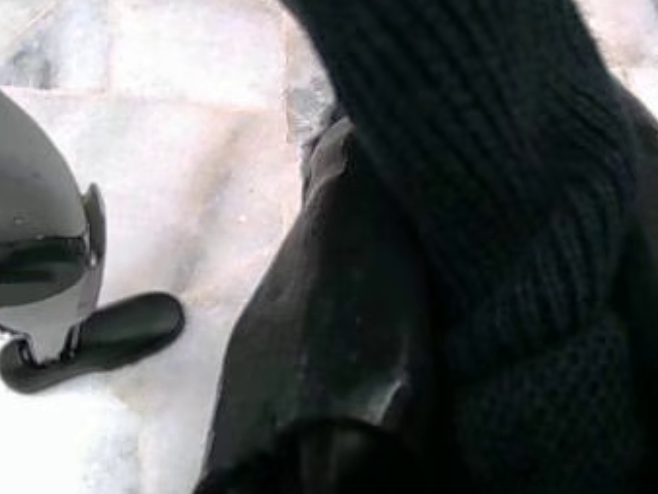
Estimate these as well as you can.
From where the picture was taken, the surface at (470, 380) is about 6.0 cm away.
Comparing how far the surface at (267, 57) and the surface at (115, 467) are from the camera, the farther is the surface at (267, 57).
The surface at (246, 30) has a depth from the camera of 101.5 cm.
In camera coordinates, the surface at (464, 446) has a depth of 6.0 cm.
